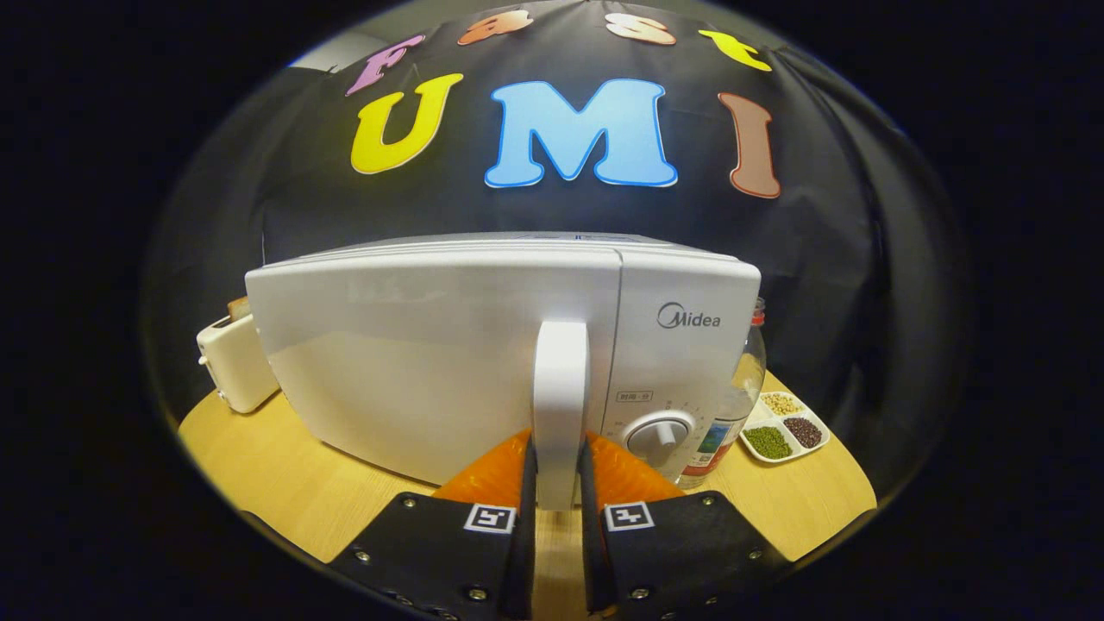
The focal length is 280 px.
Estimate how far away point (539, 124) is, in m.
0.40
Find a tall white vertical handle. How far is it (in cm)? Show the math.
Pixel: (561, 406)
Opposite edges: (532, 414), (583, 417)
Span in the image = √((583 - 532)² + (417 - 414)²) = 51 px
True span ≈ 1.9 cm
Distance = focal length · true span / span in the image = 280 · 1.9 / 51 = 10.4 cm
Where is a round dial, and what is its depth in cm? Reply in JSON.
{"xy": [661, 435], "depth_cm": 12.8}
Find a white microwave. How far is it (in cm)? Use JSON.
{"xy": [414, 363], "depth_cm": 12.6}
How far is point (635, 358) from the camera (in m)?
0.12
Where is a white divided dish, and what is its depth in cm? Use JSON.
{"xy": [784, 429], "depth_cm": 24.4}
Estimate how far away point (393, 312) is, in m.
0.11
